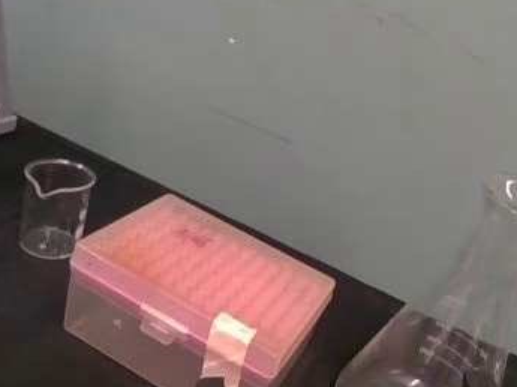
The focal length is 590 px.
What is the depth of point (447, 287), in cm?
27.1
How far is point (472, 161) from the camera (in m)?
0.642
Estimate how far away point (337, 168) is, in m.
0.697
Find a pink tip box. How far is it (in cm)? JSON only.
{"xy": [170, 273], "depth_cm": 29.3}
